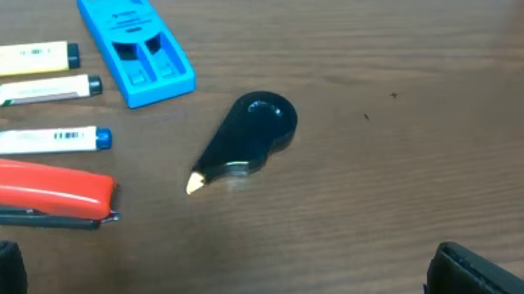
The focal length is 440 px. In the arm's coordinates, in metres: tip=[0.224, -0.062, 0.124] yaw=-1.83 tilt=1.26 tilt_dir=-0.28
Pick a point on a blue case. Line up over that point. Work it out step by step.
Blue case: at (140, 49)
Spot straight below the gripper: below the picture
Offset right in the picture ≈ -0.054 m
Offset up in the picture ≈ 0.227 m
Picture right, in the arm's axes = (cos(yaw), sin(yaw)) = (cos(-1.83), sin(-1.83)) = (-0.256, -0.967)
Picture up, in the arm's axes = (-sin(yaw), cos(yaw)) = (0.967, -0.256)
Move = offset right × picture right + offset up × picture up = -0.054 × (-0.256, -0.967) + 0.227 × (0.967, -0.256) = (0.233, -0.006) m
Goal = tip + move = (0.224, -0.062) + (0.233, -0.006) = (0.457, -0.068) m
Distance to move = √(0.233² + (-0.006)²) = 0.233 m
Lined up to begin with (within 0.02 m)? 0.233 ≥ 0.02, so no
